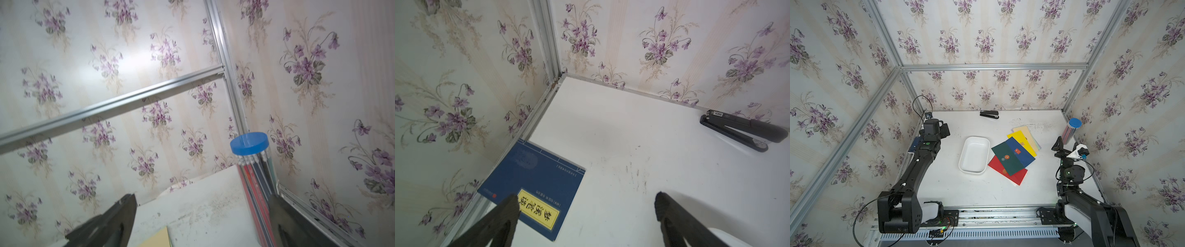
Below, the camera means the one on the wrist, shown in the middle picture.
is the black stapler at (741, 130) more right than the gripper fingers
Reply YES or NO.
YES
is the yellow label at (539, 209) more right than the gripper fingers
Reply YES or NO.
NO
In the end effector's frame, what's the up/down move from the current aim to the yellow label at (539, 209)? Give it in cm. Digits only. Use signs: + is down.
17
